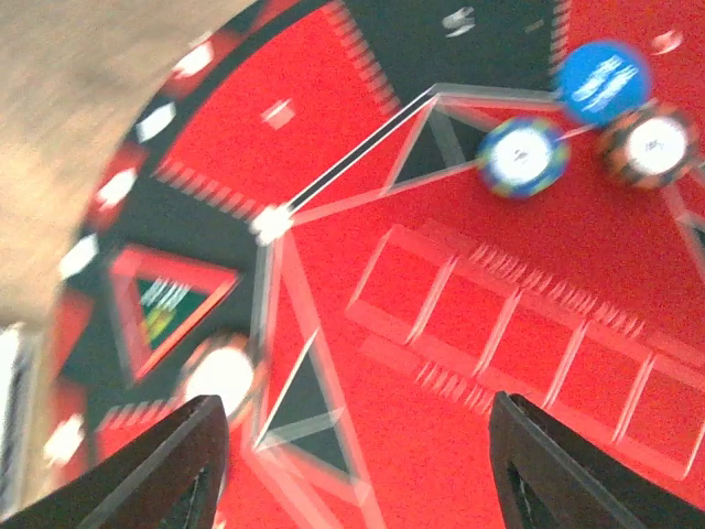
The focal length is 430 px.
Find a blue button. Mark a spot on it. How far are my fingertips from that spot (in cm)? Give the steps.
Where the fingertips would meet: at (357, 419), depth ≈ 9.5 cm
Blue button: at (602, 77), depth ≈ 23.1 cm
Ahead = object depth − fingertip depth = 23.1 − 9.5 = 13.6 cm
Right of the fingertips ≈ 13.5 cm
Down from the fingertips ≈ -13.6 cm
Total distance = √(ahead² + right² + down²) = √(13.6² + 13.5² + (-13.6)²) = 23.5 cm
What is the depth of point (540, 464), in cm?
7.1
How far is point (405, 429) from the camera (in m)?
0.21
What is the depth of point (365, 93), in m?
0.24
